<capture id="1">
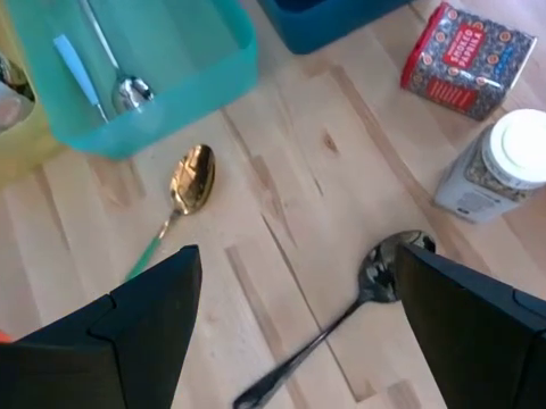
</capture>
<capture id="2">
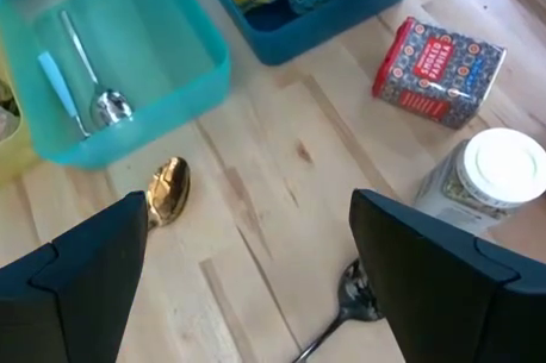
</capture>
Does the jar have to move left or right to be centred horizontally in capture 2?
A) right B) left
B
